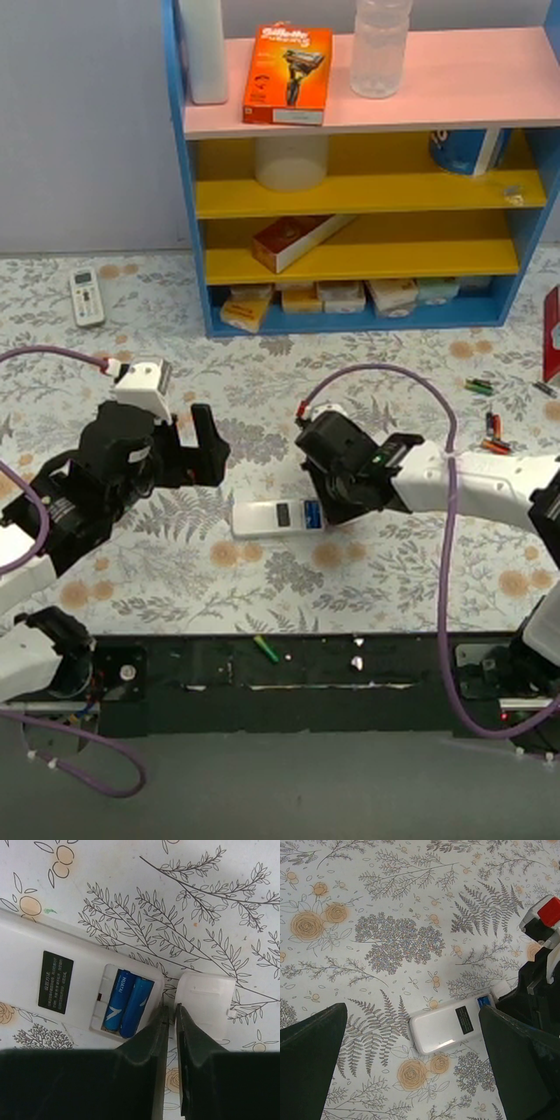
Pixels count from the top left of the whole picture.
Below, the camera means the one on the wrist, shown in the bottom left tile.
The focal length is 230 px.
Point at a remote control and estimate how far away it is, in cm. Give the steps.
Position in the image: (52, 977)
Opposite edges: (51, 1018), (79, 938)
Apparent span = √((79 - 51)² + (1018 - 938)²) = 85 px
True span ≈ 5.2 cm
Distance from the camera = focal length · true span / apparent span = 230 · 5.2 / 85 = 14.1 cm
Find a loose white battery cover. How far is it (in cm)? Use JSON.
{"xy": [204, 996], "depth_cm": 14.8}
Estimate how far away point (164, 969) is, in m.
0.143
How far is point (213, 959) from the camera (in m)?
0.138
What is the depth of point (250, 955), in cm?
13.6
